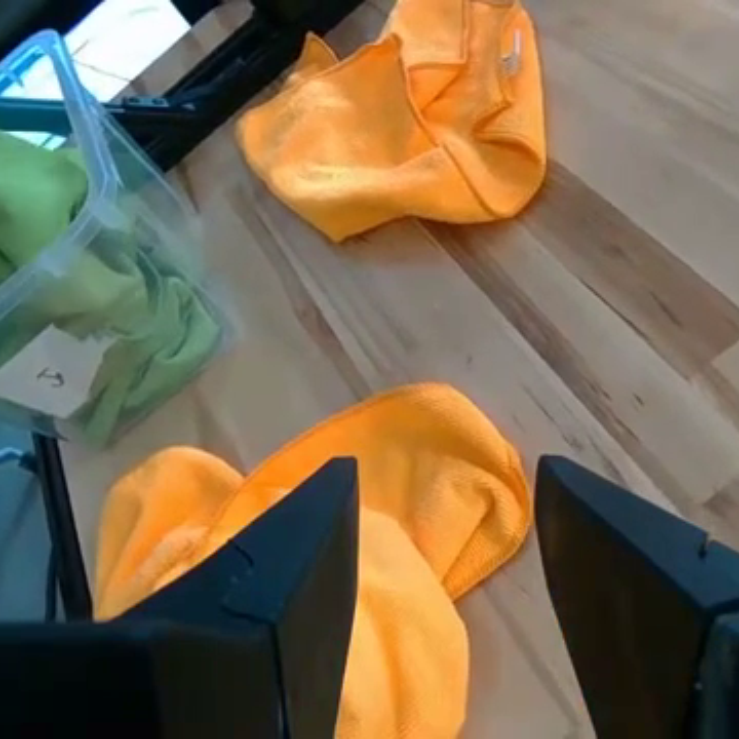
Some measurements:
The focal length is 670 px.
(1) Along the direction of approach, how far does the orange towel seen at <413, 469> lie ahead of the tips?
A. 12.1 cm
B. 39.7 cm
C. 21.9 cm
D. 71.7 cm
Solution: C
(2) How far left/right must the TCP travel to sit in line with the orange towel seen at <413, 469>?
Solution: 0.1 cm to the left
